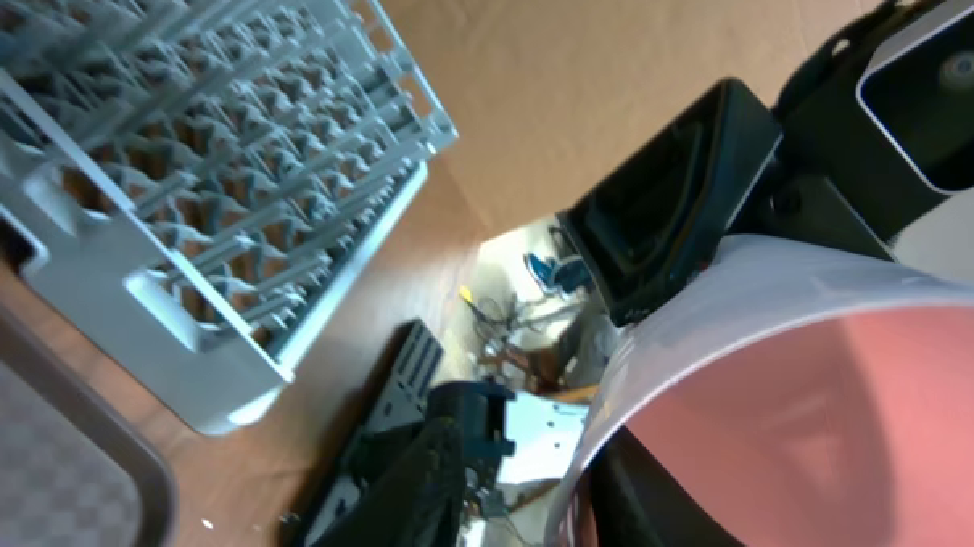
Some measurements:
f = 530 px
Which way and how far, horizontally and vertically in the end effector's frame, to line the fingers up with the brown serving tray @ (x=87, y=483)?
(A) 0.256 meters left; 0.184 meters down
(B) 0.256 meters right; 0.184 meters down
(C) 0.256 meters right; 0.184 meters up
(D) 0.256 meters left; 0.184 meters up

A

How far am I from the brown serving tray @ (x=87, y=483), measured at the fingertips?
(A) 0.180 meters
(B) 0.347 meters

B

